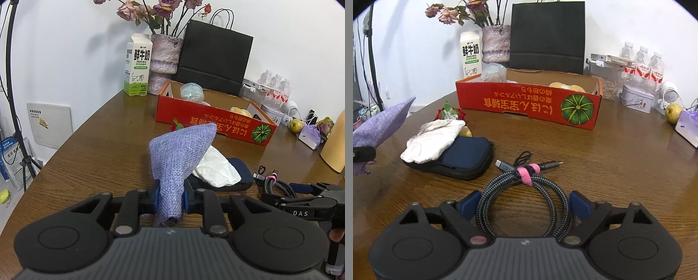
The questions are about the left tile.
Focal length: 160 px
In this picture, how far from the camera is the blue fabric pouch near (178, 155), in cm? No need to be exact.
15

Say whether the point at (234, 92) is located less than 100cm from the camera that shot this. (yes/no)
Yes

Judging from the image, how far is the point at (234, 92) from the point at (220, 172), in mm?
463

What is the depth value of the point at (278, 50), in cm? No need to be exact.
54

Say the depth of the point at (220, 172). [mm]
213

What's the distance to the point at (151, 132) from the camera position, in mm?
356

